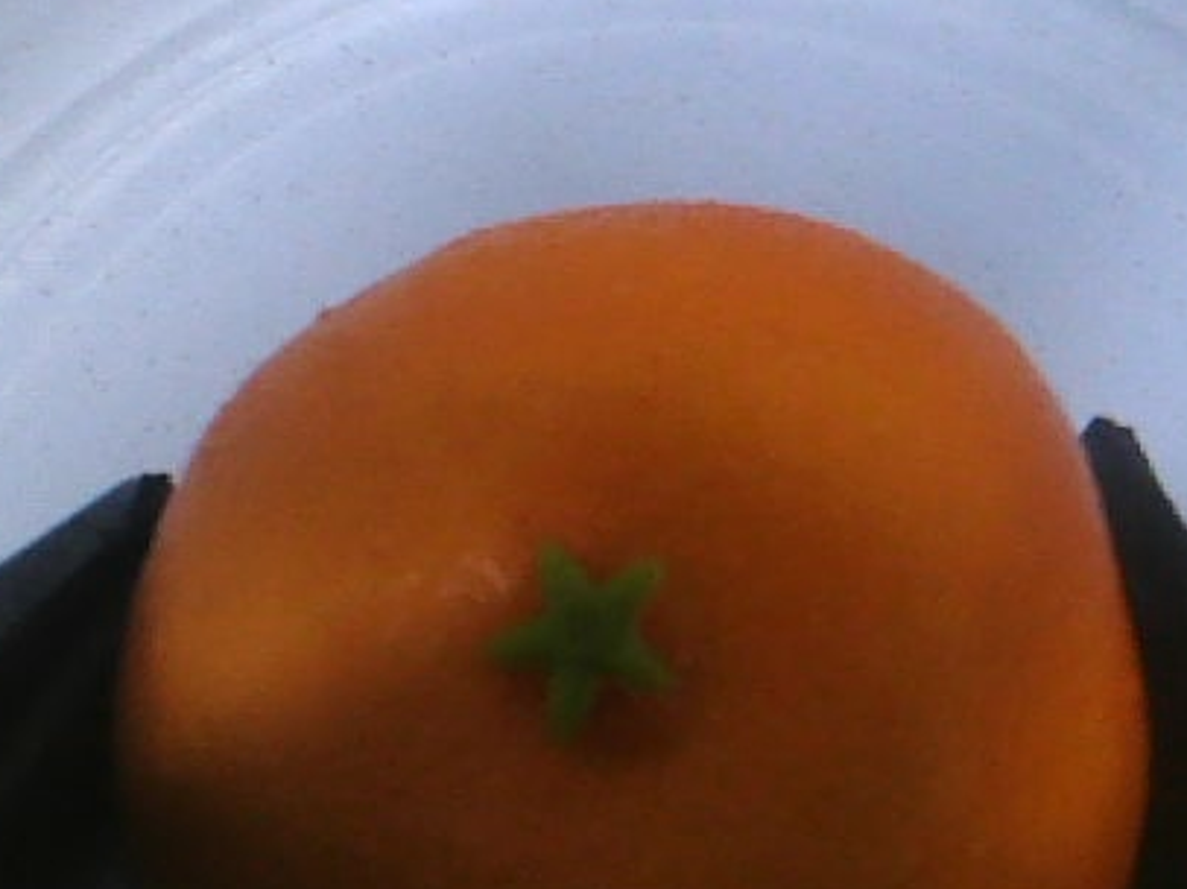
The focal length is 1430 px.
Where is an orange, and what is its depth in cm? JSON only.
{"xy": [837, 820], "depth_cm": 7.8}
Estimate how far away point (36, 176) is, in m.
0.16
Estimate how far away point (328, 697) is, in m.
0.08
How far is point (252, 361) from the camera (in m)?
0.16
